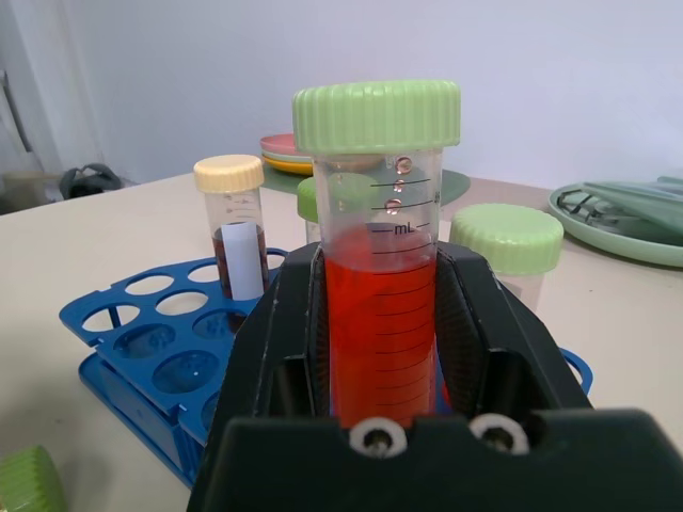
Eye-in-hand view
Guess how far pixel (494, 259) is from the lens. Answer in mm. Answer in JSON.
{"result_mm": 134}
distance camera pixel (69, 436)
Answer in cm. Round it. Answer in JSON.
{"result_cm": 20}
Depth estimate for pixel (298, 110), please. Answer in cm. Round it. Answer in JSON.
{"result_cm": 8}
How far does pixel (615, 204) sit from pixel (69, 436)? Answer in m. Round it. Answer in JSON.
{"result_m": 0.48}
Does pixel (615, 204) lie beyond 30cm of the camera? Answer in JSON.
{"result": true}
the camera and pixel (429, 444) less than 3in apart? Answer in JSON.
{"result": true}
